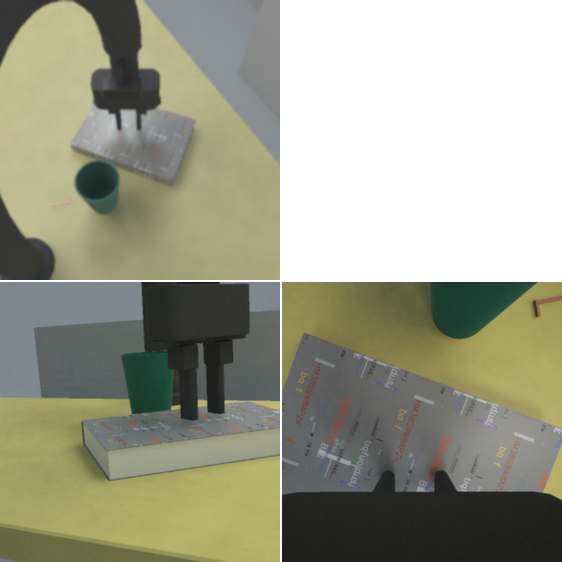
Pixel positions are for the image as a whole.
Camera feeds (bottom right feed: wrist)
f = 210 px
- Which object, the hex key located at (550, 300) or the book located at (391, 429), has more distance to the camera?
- The hex key.
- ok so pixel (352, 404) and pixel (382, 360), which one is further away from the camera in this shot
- Pixel (382, 360).
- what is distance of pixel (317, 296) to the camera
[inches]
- Approximately 7.6 in.
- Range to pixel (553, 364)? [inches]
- Approximately 8.0 in.
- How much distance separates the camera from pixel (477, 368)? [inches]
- Approximately 7.9 in.
